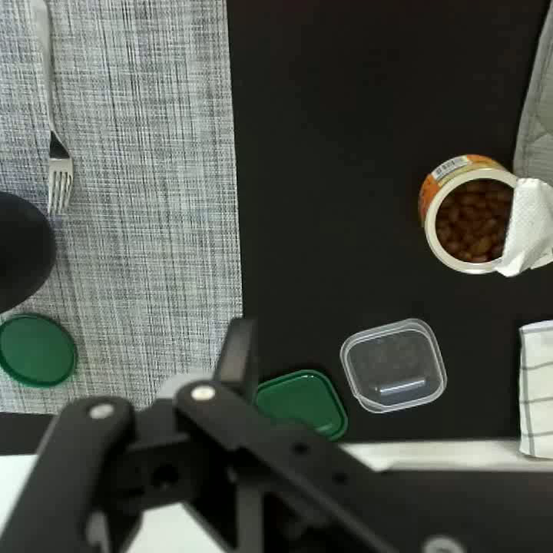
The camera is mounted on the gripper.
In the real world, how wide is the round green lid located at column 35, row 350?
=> 8.7 cm
